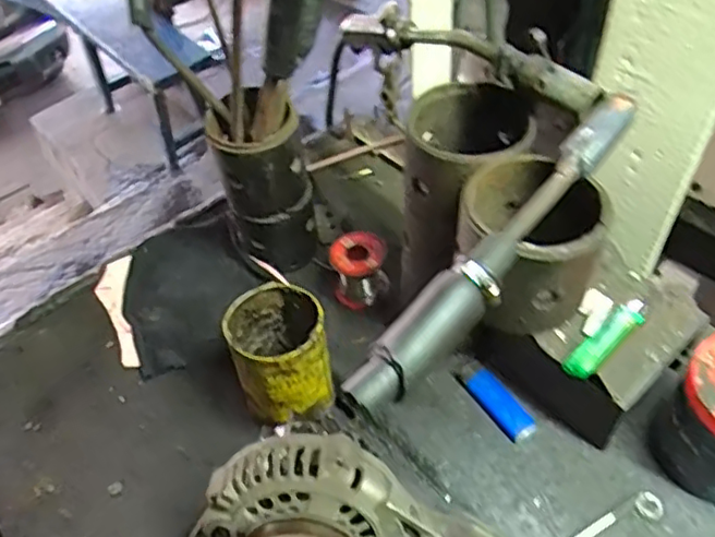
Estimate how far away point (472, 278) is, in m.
0.355
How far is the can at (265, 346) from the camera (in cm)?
54.8
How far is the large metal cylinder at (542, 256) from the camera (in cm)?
42.6
